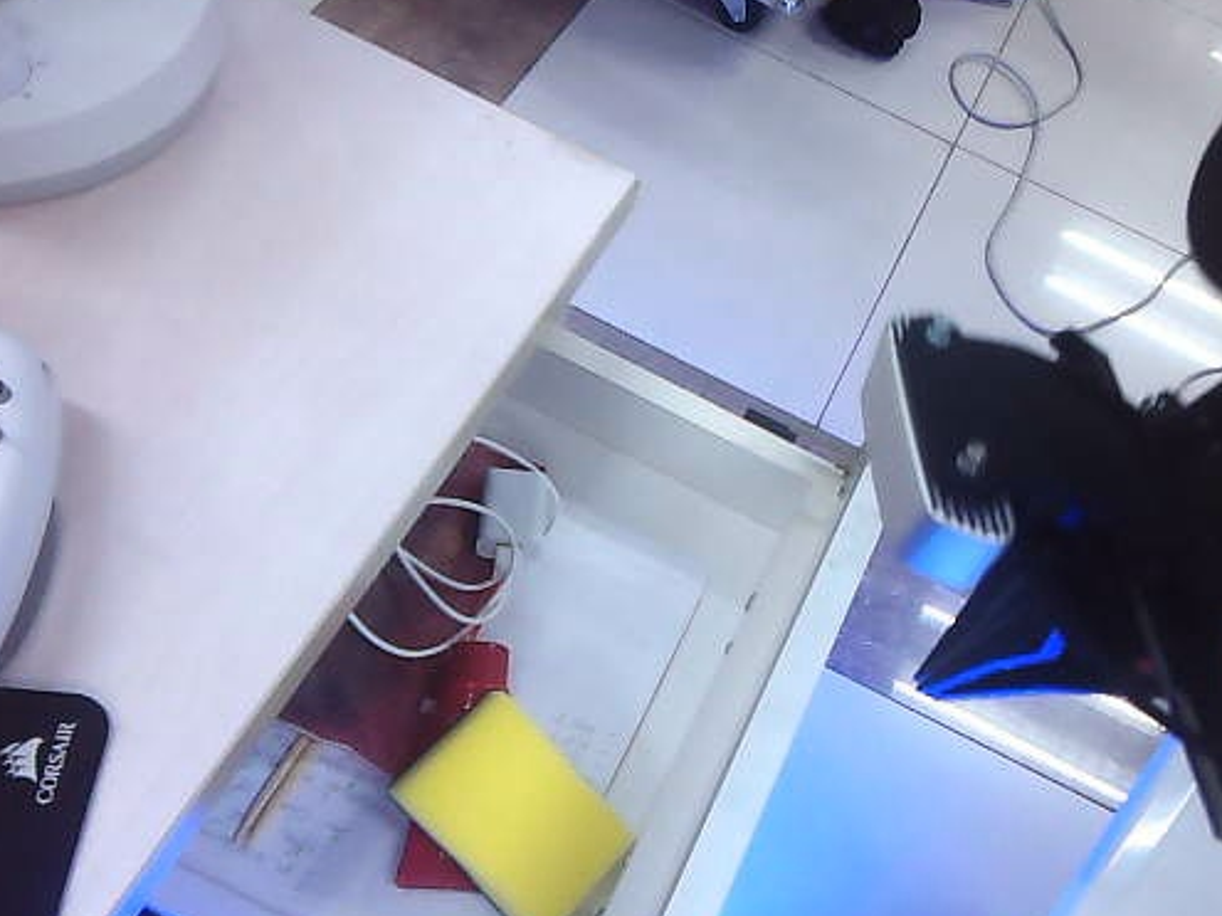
How wide must the gripper open to fit around the cleaning sponge at [512, 813]?
A) 69 mm
B) 116 mm
C) 24 mm
D) 41 mm
-> A) 69 mm
How far is the red pouch at [448, 692] from where the picture was taken?
A) 1044 mm
B) 586 mm
C) 1861 mm
-> B) 586 mm
How long is the cleaning sponge at [512, 813] physically?
A) 109 mm
B) 231 mm
-> A) 109 mm
